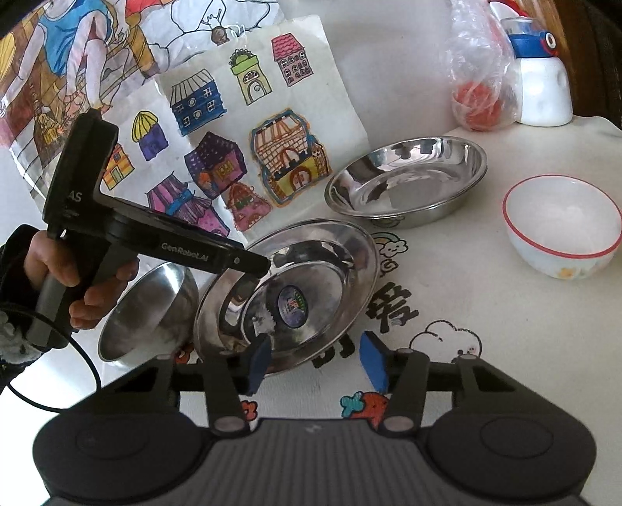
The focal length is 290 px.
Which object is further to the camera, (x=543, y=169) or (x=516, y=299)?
(x=543, y=169)

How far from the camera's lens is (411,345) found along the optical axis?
157 millimetres

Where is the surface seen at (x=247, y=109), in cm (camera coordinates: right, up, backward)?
(-7.4, 17.7, -27.6)

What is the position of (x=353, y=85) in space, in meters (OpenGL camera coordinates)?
(0.047, 0.226, -0.298)

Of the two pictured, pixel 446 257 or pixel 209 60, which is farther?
pixel 209 60

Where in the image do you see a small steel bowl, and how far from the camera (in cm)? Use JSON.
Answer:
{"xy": [149, 311], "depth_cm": 26.3}

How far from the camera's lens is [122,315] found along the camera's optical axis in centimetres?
25.3

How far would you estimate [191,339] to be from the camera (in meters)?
0.24

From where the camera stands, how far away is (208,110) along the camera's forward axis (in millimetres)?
263

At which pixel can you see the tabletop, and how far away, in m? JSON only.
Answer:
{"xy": [485, 342], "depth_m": 0.135}

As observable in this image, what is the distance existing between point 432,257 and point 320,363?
111mm

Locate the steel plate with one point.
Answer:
(295, 296)

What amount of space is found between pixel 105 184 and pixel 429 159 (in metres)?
0.36

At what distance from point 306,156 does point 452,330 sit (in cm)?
25.4

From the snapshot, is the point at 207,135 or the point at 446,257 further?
the point at 207,135

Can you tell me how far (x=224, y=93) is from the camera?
0.26 m

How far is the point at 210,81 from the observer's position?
0.25 metres

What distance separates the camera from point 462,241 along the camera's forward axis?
197mm

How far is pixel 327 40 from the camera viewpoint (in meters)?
0.26

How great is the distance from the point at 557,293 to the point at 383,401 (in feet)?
0.41
